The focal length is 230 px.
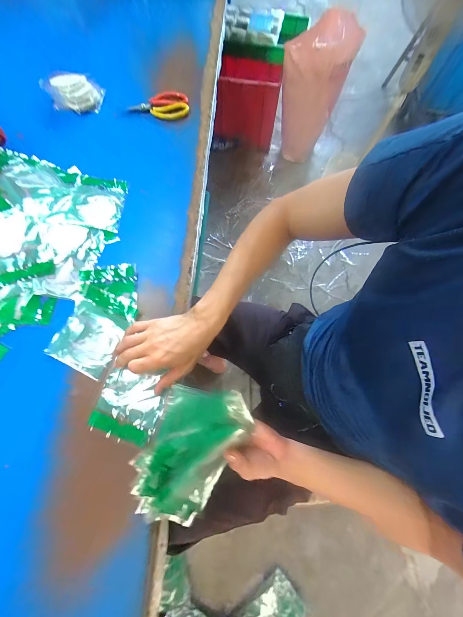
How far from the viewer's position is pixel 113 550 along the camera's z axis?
472mm

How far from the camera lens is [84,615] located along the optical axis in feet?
1.299

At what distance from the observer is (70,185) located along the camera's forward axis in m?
0.511

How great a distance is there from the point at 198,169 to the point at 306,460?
0.634 meters

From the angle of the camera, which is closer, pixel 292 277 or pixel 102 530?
pixel 102 530

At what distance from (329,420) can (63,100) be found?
1.025m

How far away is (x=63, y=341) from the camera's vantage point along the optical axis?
1.291ft

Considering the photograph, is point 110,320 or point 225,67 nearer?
point 110,320

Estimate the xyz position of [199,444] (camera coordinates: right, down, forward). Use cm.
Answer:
(-4.2, 17.9, 30.0)

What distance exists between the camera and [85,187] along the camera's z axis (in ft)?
1.664

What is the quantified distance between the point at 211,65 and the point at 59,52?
101.5cm

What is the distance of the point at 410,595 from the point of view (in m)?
0.844

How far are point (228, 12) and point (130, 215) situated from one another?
7.395 ft

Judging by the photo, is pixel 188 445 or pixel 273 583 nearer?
pixel 188 445

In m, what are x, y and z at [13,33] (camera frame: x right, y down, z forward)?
(-1.023, -1.292, 1.067)

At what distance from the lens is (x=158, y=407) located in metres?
0.363

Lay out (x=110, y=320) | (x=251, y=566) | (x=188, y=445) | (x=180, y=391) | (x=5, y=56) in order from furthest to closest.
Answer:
(x=5, y=56)
(x=251, y=566)
(x=110, y=320)
(x=180, y=391)
(x=188, y=445)

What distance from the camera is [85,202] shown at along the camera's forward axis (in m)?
0.493

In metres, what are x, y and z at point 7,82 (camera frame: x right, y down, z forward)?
(-1.211, -1.225, 1.232)

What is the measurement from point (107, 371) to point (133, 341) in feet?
0.285

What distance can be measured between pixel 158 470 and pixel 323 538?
107.5 cm

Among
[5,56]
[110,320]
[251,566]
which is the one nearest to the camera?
[110,320]

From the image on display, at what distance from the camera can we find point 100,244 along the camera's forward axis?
466mm
